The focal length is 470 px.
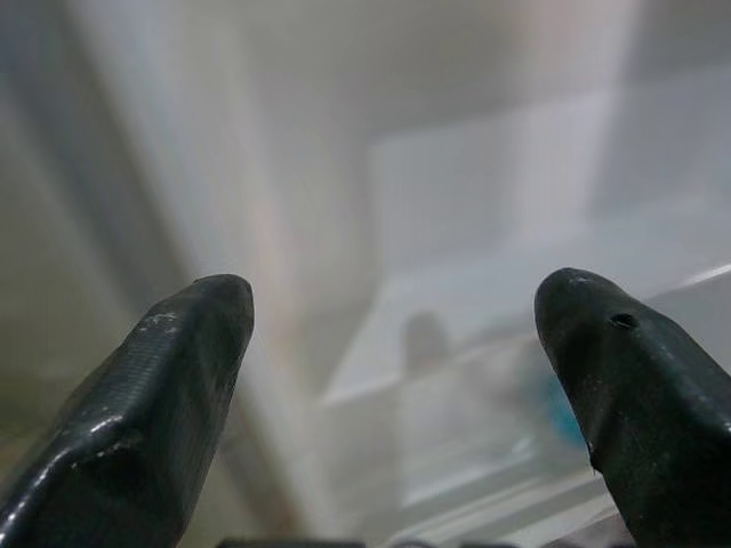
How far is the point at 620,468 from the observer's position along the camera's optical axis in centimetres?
7.3

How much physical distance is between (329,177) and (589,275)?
6.65 inches

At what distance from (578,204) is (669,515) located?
0.27 metres

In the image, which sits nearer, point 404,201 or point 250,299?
point 250,299

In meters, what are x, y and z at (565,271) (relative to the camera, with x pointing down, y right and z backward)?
(0.000, 0.042, -0.098)

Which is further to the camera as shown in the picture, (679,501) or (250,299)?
(250,299)

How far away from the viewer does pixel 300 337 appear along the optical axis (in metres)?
0.28

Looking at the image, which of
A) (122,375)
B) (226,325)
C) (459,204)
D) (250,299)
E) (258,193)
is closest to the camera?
(122,375)

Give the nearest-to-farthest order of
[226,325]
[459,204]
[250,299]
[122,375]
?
[122,375] < [226,325] < [250,299] < [459,204]

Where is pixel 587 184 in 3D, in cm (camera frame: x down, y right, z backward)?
(-5.6, 14.0, -29.6)

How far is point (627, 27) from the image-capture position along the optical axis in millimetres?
240

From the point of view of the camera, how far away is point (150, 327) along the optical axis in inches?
2.81

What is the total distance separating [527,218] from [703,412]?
252 millimetres

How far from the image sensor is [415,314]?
0.30 m

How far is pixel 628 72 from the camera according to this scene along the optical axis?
257 millimetres

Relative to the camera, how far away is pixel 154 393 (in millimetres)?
61

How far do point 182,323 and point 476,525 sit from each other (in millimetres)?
510

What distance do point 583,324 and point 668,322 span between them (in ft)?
0.04

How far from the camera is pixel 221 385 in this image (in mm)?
82

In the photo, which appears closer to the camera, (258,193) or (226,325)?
(226,325)

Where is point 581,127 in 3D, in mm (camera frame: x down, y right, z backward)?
(-85, 124, -270)

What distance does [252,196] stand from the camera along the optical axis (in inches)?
8.91

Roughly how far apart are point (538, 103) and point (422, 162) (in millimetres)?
71
